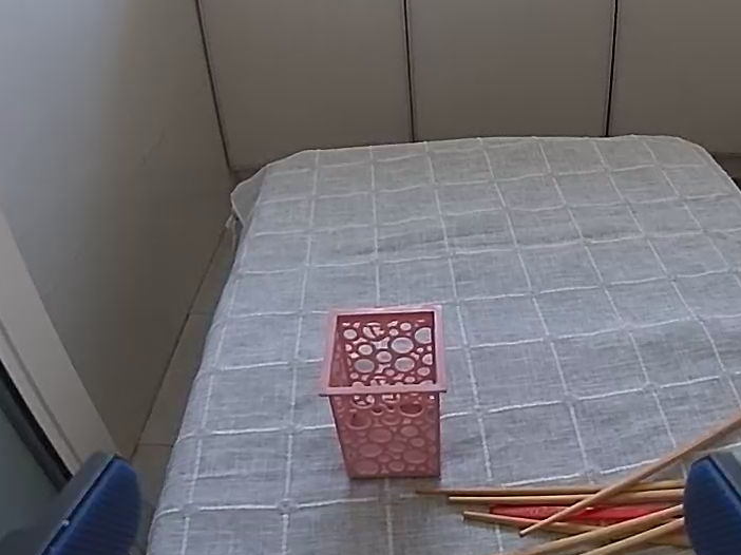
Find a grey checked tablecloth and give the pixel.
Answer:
x=525, y=266
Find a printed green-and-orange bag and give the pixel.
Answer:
No printed green-and-orange bag in view.
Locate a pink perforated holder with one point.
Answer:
x=384, y=390
